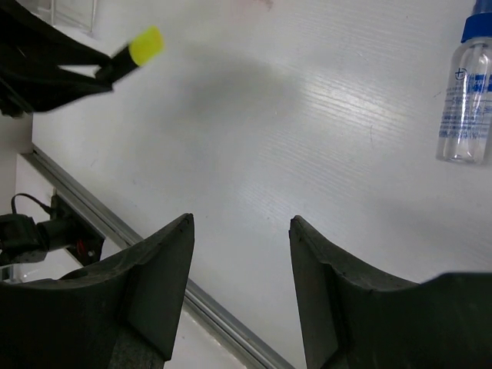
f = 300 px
the yellow-ended highlighter at (147,45) depth = 28.5 cm
the yellow-ended highlighter at (147,45) width = 2.3 cm
